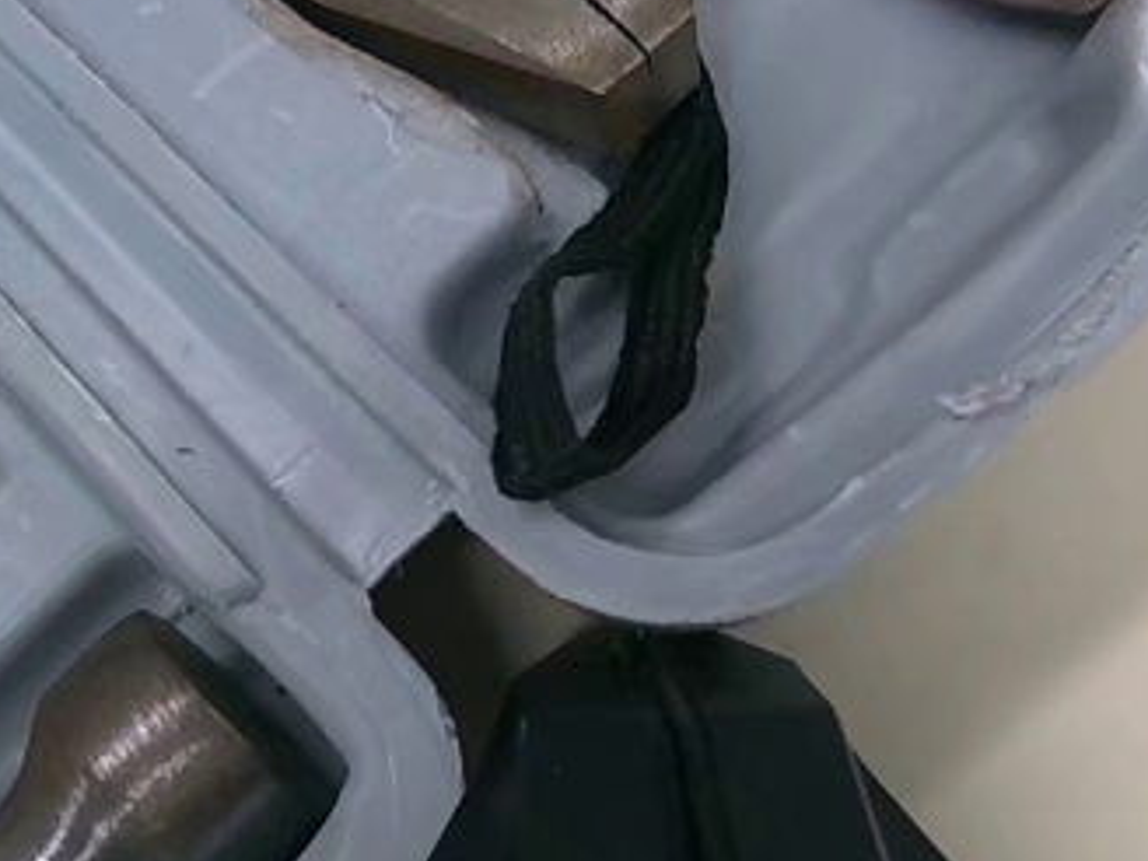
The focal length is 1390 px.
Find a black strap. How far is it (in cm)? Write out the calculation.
Position in the image: (652, 236)
Endpoints: (536, 274), (709, 303)
Size in pixels = sqrt((709 - 536)^2 + (303 - 274)^2) = 175 px
Real size ≈ 1.2 cm
Distance = focal length * real size / size in pixels = 1390 * 1.2 / 175 = 9.5 cm
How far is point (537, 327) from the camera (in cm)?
9.0
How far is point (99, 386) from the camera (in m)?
0.098
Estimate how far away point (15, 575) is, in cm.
10.1
